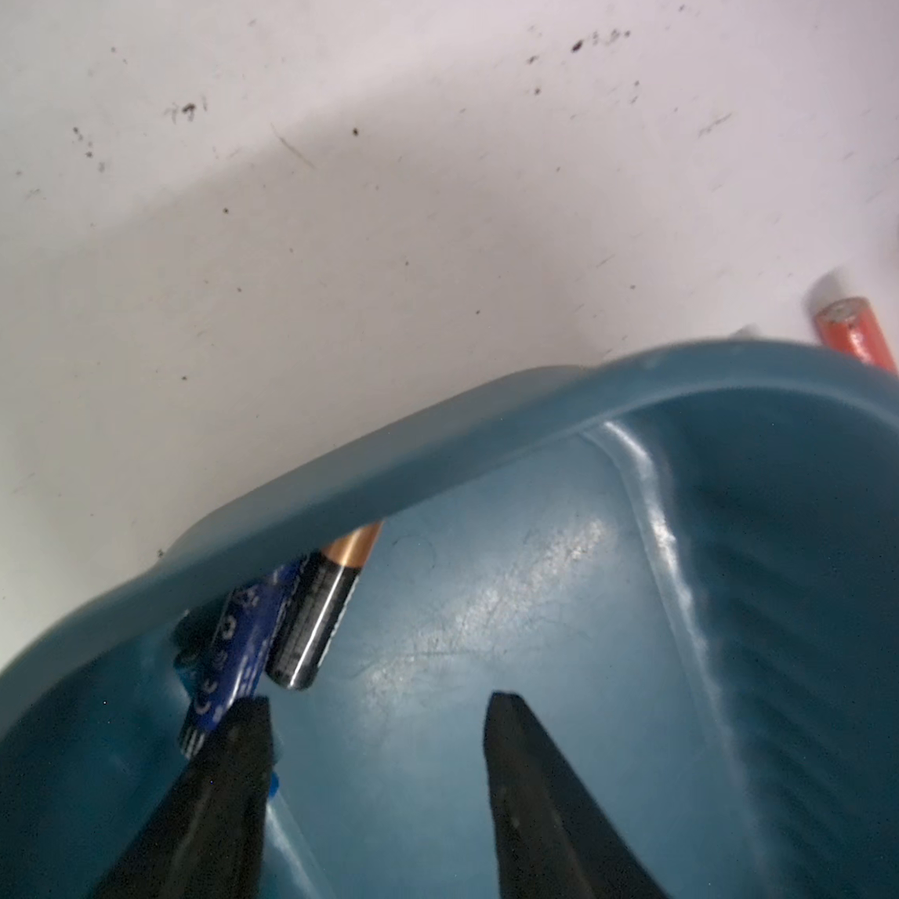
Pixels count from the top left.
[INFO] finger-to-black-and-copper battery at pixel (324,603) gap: 0.032 metres
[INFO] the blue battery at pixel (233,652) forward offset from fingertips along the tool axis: 0.023 metres
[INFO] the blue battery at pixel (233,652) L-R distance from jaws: Left by 0.035 metres
